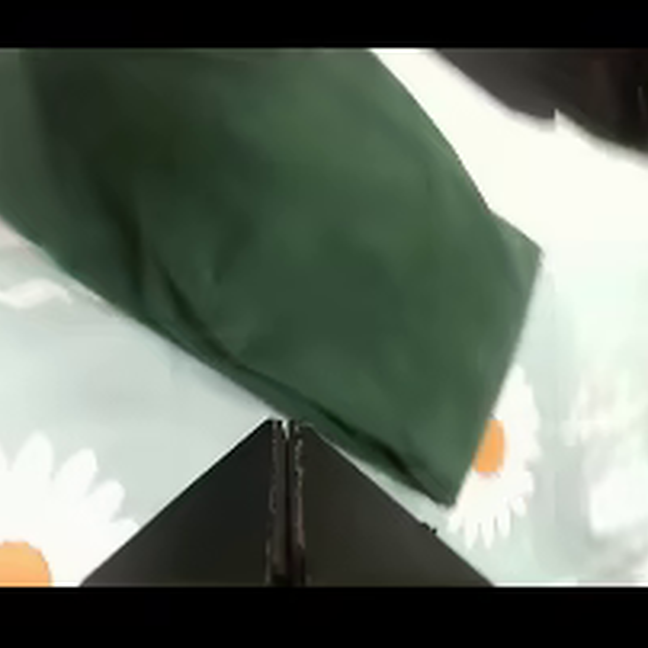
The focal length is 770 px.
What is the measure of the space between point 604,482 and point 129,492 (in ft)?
1.31

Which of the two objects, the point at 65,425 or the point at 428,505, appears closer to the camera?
the point at 65,425

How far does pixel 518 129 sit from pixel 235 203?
0.788 ft

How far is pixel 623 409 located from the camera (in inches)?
24.15

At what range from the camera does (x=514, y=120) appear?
0.52 metres

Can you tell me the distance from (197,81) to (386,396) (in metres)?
0.19

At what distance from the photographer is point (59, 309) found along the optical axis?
1.018 feet

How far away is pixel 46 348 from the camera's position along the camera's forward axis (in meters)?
0.31

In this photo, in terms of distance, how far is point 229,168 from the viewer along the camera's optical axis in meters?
0.36

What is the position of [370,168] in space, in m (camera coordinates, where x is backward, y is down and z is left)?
(-0.420, -0.085, -0.025)

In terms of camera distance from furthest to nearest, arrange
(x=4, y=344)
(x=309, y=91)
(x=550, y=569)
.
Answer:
(x=550, y=569) → (x=309, y=91) → (x=4, y=344)

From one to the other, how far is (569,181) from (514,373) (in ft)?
0.49

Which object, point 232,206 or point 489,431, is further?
point 489,431

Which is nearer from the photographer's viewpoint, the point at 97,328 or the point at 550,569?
the point at 97,328

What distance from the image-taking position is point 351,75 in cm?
41.3

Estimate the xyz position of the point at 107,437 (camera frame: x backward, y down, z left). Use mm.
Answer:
(-324, 48, 92)

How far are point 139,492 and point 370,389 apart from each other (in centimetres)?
14.0

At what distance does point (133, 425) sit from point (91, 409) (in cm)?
2.1

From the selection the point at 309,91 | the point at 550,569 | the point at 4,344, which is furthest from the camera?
the point at 550,569

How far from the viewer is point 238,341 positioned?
0.37m

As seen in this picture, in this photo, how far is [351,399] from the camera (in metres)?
0.41

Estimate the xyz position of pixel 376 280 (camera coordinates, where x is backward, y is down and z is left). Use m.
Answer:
(-0.425, -0.024, -0.029)

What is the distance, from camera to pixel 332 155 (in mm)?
402
